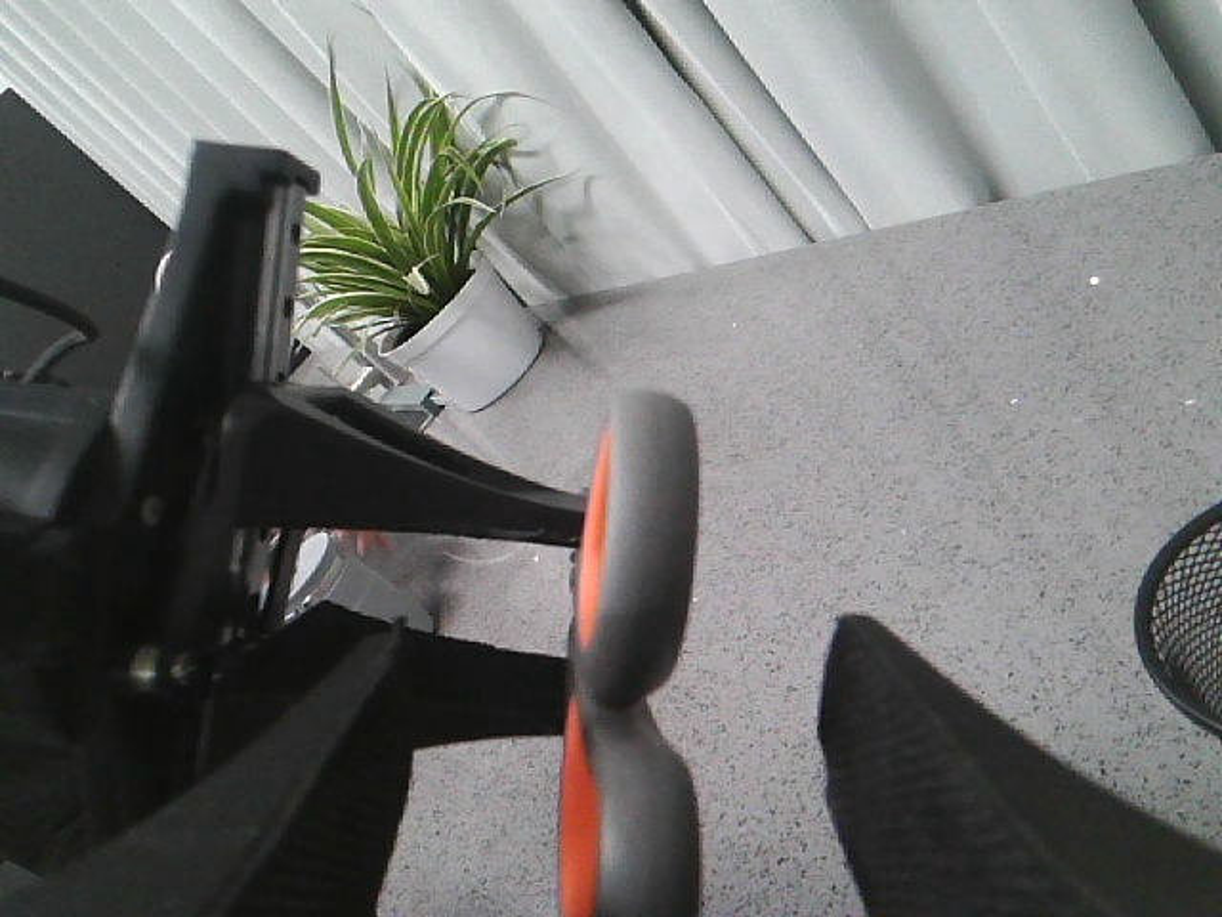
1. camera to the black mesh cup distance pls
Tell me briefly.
From where the picture was taken, the black mesh cup is about 29.3 centimeters away.
